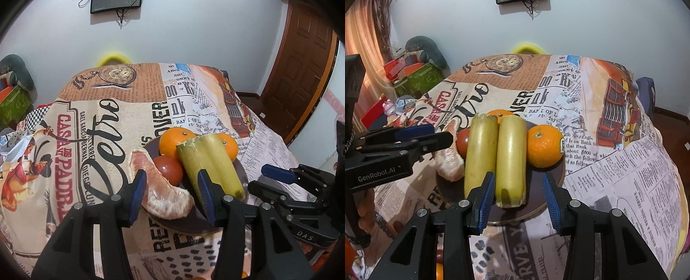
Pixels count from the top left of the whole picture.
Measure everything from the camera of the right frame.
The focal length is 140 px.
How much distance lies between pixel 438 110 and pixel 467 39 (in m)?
1.132

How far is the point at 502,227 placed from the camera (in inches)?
5.85

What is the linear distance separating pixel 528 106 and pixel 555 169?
16.9 cm

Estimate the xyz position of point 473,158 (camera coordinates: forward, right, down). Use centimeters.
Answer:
(16.2, -5.1, 2.1)

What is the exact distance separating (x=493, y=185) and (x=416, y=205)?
6.85 inches

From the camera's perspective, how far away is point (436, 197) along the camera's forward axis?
0.185 meters

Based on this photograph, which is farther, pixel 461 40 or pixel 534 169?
pixel 461 40

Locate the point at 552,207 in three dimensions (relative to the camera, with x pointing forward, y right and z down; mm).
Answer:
(81, 22, 42)

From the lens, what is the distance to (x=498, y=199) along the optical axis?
0.149 m

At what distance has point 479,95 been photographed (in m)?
0.363

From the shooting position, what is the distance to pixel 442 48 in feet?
3.763

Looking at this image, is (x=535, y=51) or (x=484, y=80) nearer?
(x=484, y=80)

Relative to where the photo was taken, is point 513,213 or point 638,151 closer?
point 513,213

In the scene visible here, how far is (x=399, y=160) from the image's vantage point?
7.3 cm

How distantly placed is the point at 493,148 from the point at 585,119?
0.604 feet

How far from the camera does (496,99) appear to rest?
35.9cm

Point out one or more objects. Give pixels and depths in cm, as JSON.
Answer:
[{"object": "peeled pink pomelo segment", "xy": [448, 159], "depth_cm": 18.3}, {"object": "dark plate", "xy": [541, 208], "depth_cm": 14.8}, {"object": "tomato", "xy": [463, 139], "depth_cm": 20.0}]

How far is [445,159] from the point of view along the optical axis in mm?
185
